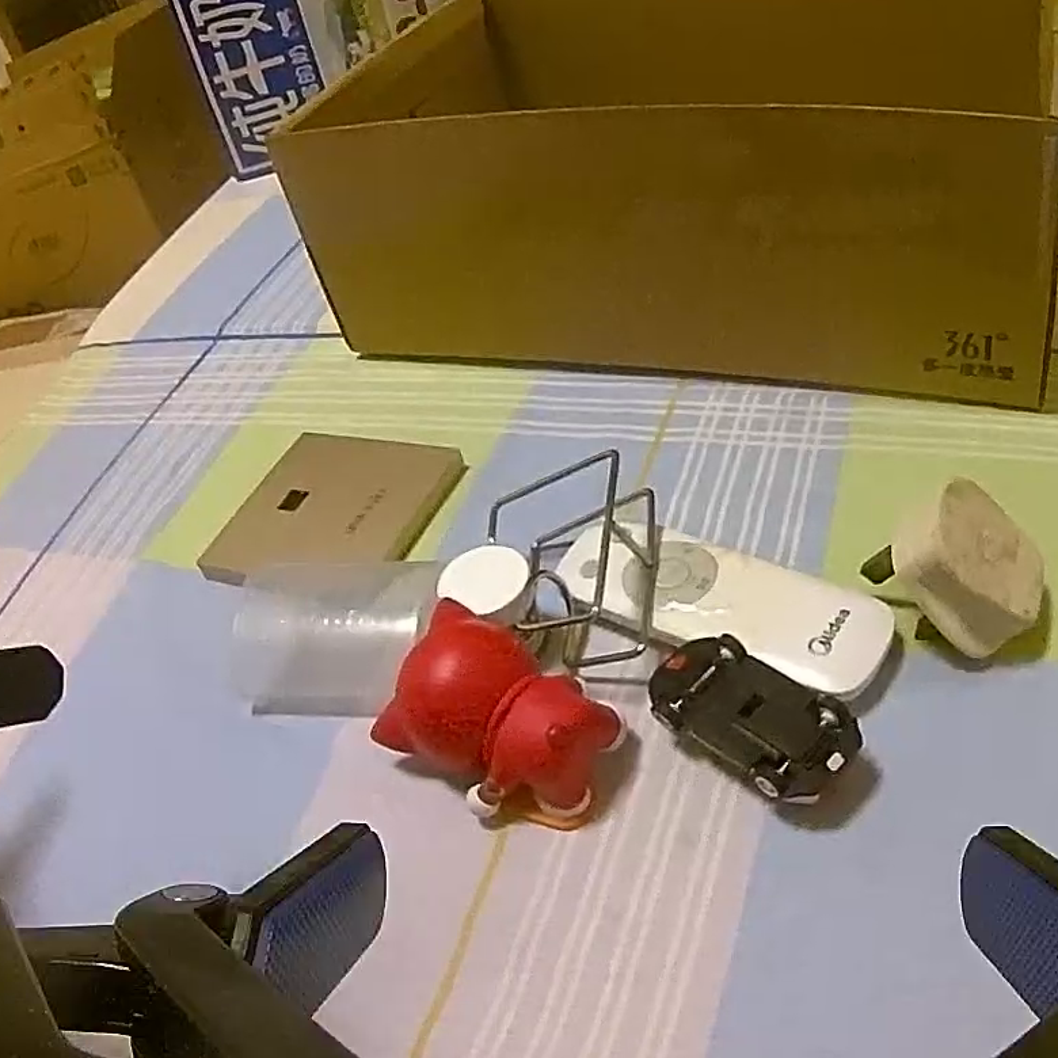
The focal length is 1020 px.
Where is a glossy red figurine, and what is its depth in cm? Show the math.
Location: (476, 708)
Opposite edges: (405, 659), (590, 787)
Size in pixels = √((590 - 405)² + (787 - 659)²) = 225 px
Real size ≈ 6.7 cm
Distance from the camera = focal length · real size / size in pixels = 1020 · 6.7 / 225 = 30.4 cm
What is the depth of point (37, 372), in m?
1.130
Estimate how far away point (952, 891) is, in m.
0.262
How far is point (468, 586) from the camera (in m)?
0.323
